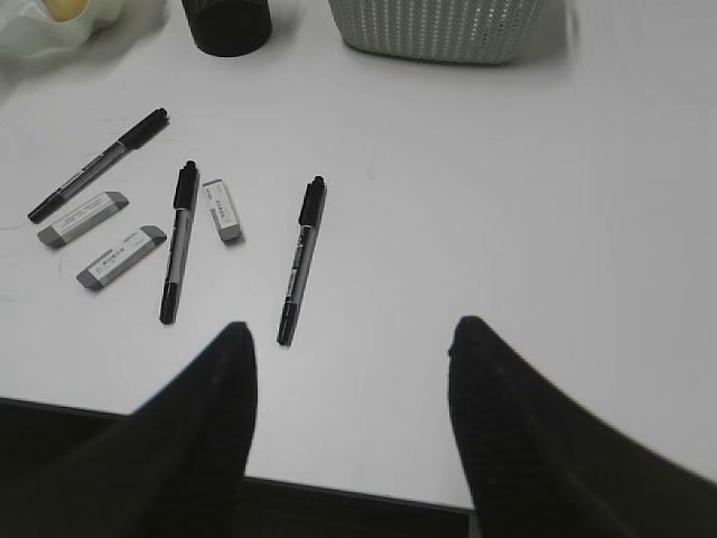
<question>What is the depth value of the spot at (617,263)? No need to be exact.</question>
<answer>36 centimetres</answer>
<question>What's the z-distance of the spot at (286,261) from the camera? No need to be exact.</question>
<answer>37 centimetres</answer>
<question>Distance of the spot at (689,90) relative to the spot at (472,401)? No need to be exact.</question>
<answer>46 centimetres</answer>
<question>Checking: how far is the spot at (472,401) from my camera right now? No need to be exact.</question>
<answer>10 centimetres</answer>
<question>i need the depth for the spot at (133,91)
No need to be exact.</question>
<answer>47 centimetres</answer>
